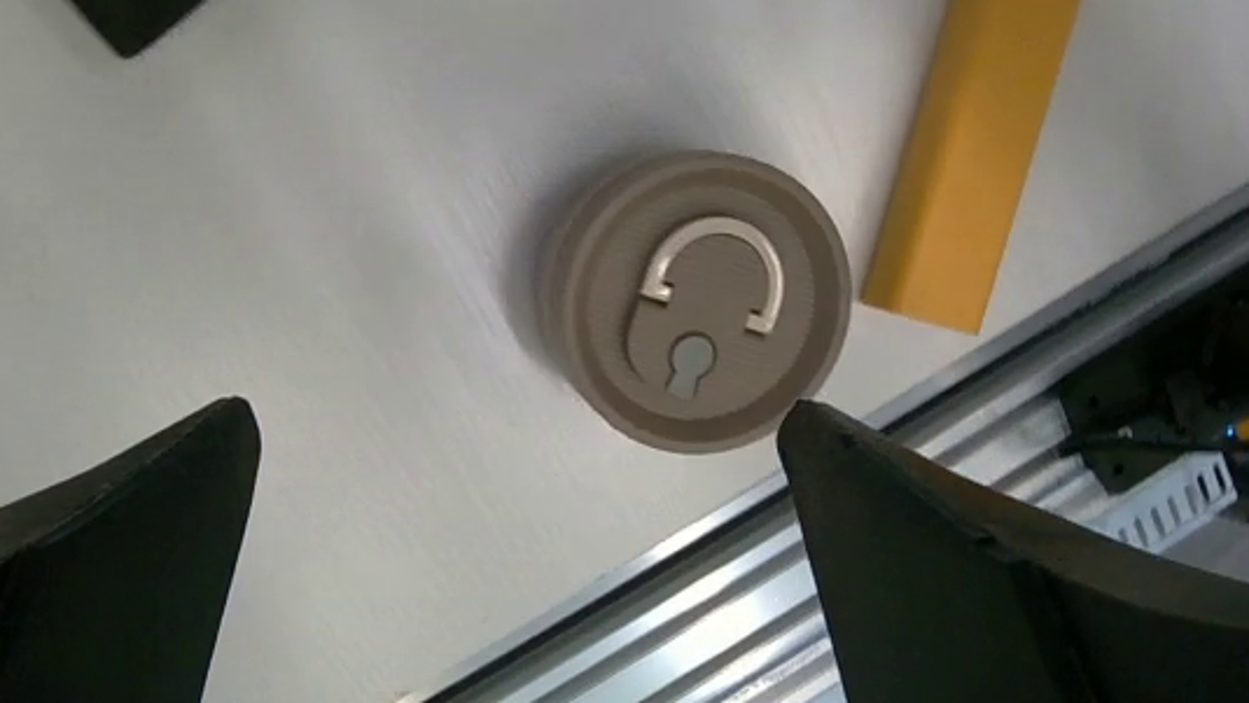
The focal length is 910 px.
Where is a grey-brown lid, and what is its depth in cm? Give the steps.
Position in the image: (699, 258)
Edges: (586, 398), (807, 189)
Size in the image = sqrt((807 - 586)^2 + (398 - 189)^2) = 304 px
Actual size ≈ 11.9 cm
Distance from the camera = focal length * actual size / size in the image = 910 * 11.9 / 304 = 35.6 cm
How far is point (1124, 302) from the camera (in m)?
0.460
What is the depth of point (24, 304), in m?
0.356
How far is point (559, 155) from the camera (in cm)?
39.0
